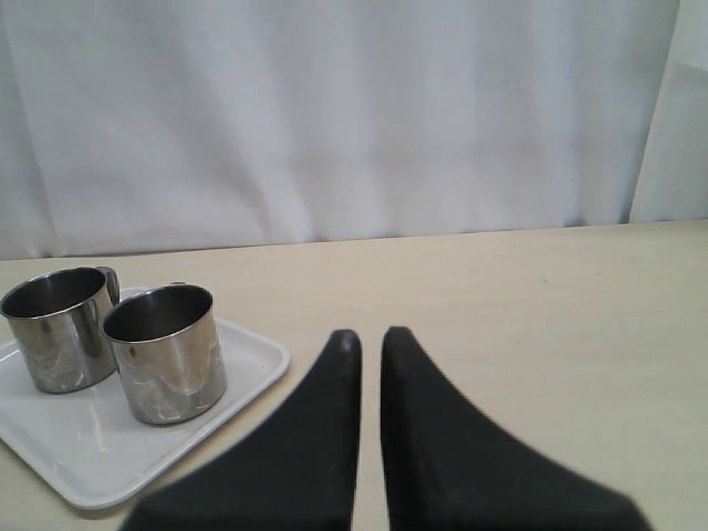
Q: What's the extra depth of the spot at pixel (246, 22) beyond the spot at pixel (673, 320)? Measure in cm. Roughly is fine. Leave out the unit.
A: 9
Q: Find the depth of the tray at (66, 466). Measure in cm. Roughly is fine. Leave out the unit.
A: 40
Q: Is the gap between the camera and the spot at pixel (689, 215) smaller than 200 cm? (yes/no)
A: Yes
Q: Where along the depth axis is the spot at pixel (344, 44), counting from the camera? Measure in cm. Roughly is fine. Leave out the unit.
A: 62
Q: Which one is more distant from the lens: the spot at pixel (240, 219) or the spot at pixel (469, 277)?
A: spot at pixel (240, 219)
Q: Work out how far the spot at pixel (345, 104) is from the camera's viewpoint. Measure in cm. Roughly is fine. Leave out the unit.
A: 65
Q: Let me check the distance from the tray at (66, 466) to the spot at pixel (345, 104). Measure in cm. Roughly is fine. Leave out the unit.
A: 46
